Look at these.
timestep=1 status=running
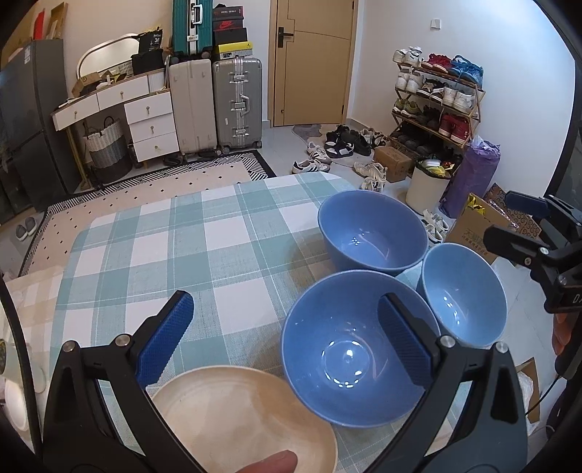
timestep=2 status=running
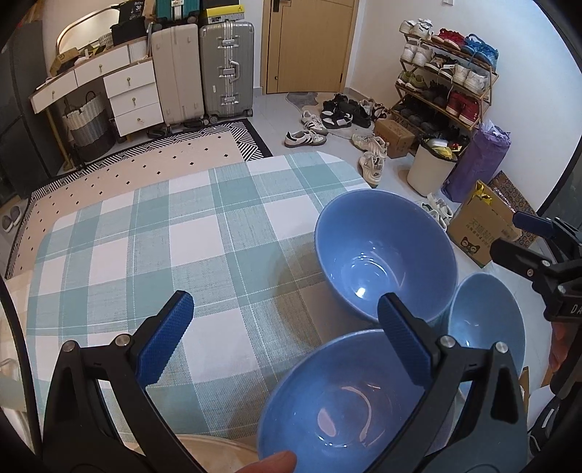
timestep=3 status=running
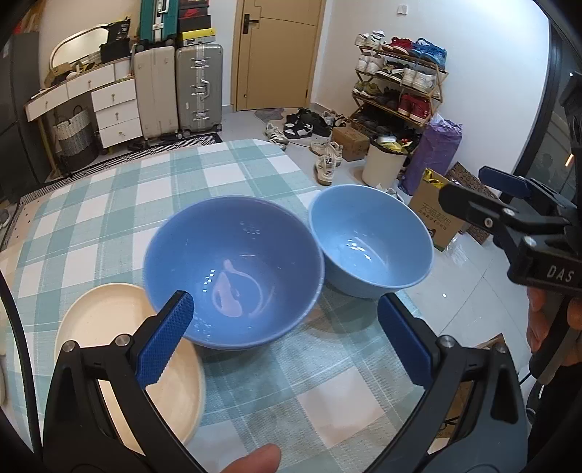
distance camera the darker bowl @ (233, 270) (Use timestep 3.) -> About 10.6 inches.
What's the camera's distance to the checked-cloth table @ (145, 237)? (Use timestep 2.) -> About 11.5 inches.
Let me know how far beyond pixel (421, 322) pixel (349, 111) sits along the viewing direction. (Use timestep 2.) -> About 55.7 inches.
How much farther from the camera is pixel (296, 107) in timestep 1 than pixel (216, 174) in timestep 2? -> 66.5 inches.
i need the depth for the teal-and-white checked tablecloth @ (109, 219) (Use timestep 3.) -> About 12.7 inches.
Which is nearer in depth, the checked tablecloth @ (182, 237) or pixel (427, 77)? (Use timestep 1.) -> The checked tablecloth @ (182, 237).
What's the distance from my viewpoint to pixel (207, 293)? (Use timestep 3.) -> About 9.4 inches.
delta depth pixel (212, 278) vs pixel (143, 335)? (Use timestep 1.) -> About 10.1 inches.
